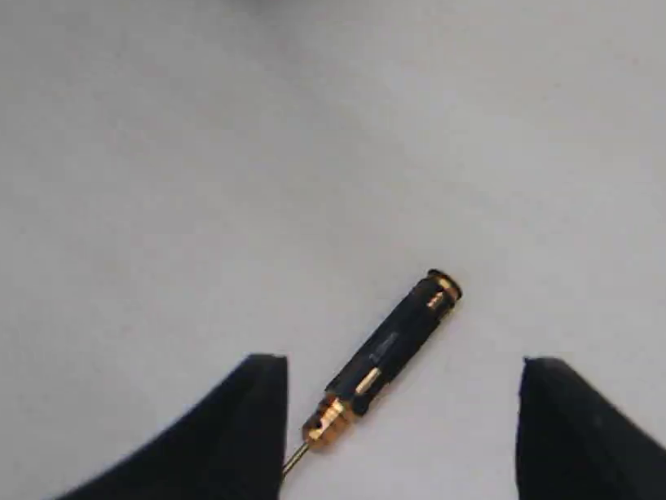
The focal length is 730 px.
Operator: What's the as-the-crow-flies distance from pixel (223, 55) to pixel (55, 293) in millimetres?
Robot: About 157 millimetres apart.
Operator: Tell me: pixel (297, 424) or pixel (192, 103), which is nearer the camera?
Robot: It looks like pixel (297, 424) is nearer.
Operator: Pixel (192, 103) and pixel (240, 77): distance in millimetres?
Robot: roughly 29 millimetres
